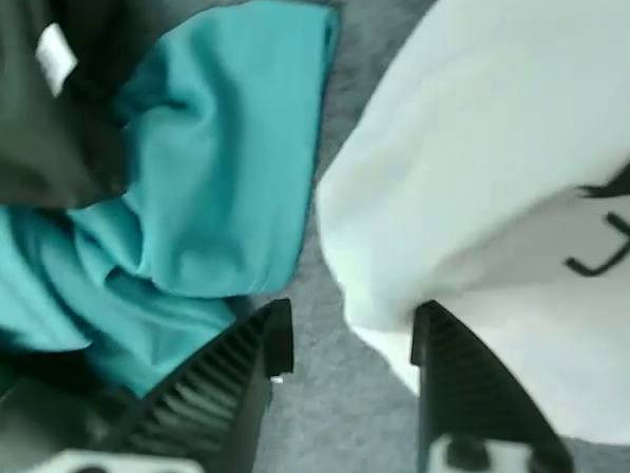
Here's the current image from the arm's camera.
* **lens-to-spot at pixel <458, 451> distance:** 7.6 cm.
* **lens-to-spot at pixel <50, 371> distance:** 19.9 cm.
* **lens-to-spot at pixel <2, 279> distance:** 15.9 cm.
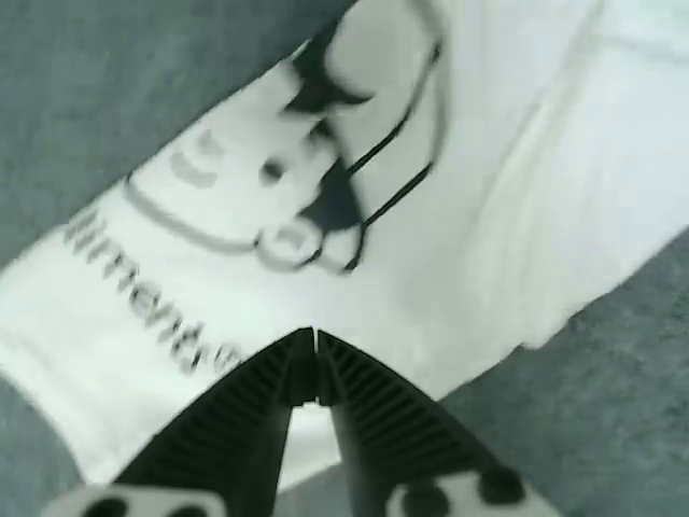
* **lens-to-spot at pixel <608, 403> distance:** 20.7 cm.
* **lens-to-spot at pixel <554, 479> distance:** 21.6 cm.
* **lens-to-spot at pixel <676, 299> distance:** 19.6 cm.
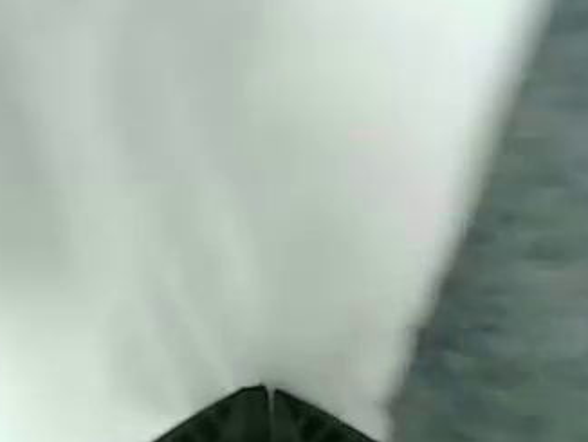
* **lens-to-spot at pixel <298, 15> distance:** 12.4 cm.
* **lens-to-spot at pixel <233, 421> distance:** 12.0 cm.
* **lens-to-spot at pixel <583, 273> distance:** 13.7 cm.
